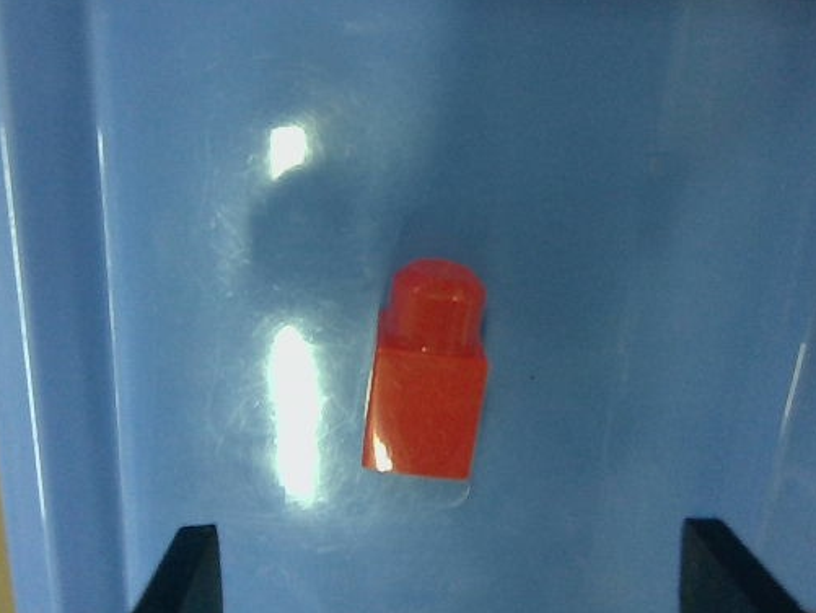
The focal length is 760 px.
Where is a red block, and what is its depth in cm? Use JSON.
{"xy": [425, 387], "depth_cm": 20.5}
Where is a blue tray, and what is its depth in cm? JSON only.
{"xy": [10, 279], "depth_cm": 20.1}
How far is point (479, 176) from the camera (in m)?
0.22
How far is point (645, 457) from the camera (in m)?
0.24
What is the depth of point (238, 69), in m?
0.21
